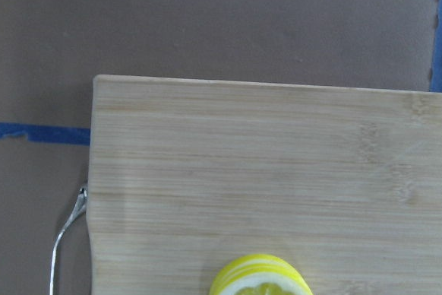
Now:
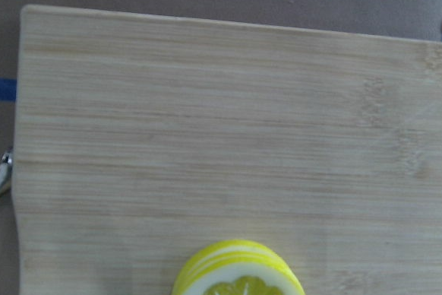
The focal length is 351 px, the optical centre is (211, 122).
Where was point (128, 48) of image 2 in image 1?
[173, 105]
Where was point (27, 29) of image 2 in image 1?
[98, 93]
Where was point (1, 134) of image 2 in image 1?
[75, 171]
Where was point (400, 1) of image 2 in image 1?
[392, 56]
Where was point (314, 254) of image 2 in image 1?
[322, 266]
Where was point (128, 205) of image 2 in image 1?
[174, 226]
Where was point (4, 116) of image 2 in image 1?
[77, 157]
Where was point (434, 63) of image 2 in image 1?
[420, 110]
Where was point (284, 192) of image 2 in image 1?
[297, 216]
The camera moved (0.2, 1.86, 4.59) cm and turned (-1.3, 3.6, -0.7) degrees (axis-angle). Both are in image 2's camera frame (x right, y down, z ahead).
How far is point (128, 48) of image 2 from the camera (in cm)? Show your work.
In image 1: (173, 105)
Lens distortion: small
Corrected for the turn = (173, 105) rotated by (1.3, -3.6, 0.7) degrees = (151, 96)
Parallax in y = 96 − 48 = 48 px
Pixels from centre = 96 − 122 = -26 px
Depth = (focal length × move down − pixels from centre × move ahead) / parallax = (351 × 1.86 − (-26) × 4.59) / 48 = (652.86 − (-119.34)) / 48 = 772.2 / 48 = 16.1 cm
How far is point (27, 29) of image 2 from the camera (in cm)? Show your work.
In image 1: (98, 93)
Lens distortion: small
Corrected for the turn = (98, 93) rotated by (1.3, -3.6, 0.7) degrees = (73, 83)
Parallax in y = 83 − 29 = 54 px
Pixels from centre = 83 − 122 = -39 px
Depth = (focal length × move down − pixels from centre × move ahead) / parallax = (351 × 1.86 − (-39) × 4.59) / 54 = (652.86 − (-179.01)) / 54 = 831.87 / 54 = 15.4 cm
